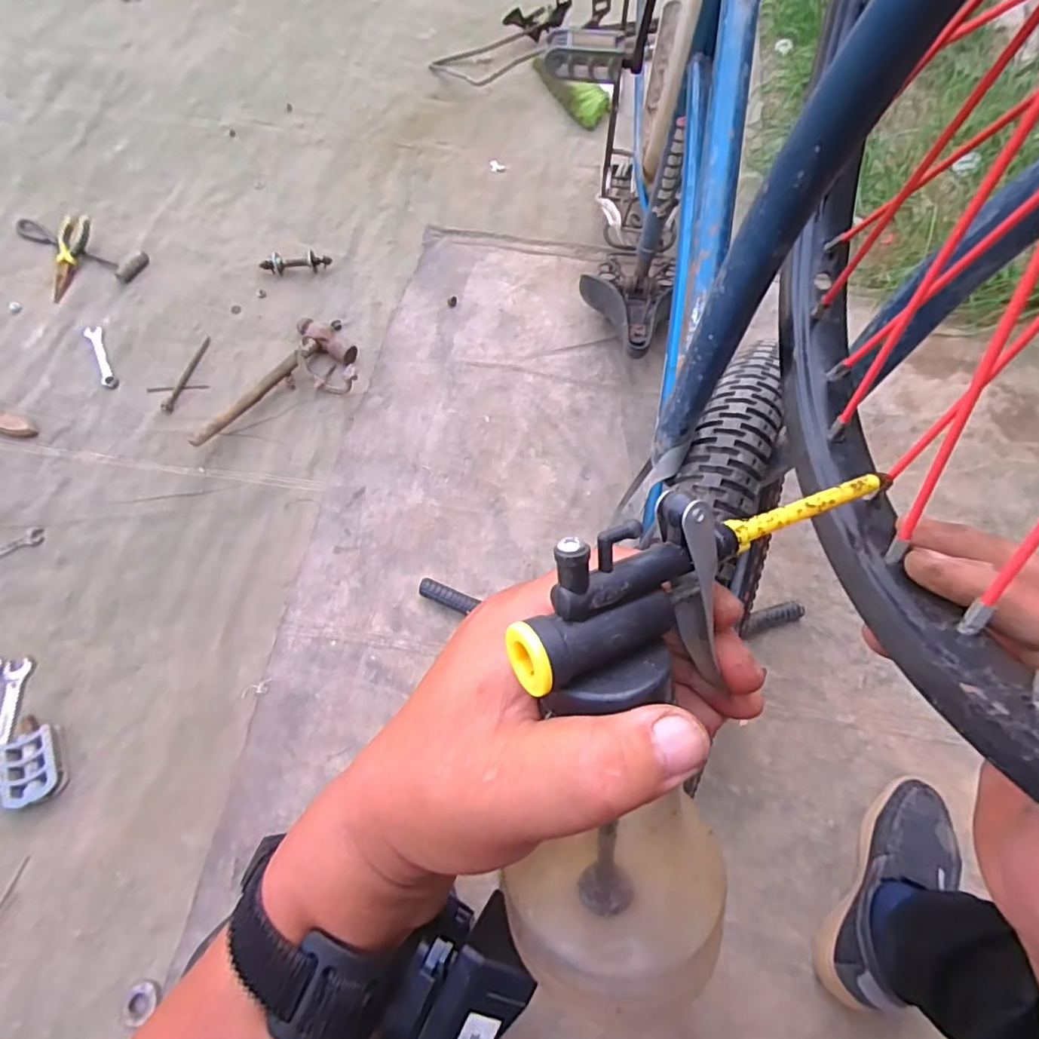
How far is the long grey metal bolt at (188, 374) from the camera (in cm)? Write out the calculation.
Edges: (211, 340), (163, 413)
True span ≈ 15.4 cm
Span in pixels = √((211 − 163)² + (413 − 340)²) = 87 px
Focal length ≈ 560 px
Depth = focal length × true span ÷ span in pixels = 560 × 15.4 ÷ 87 = 99.1 cm
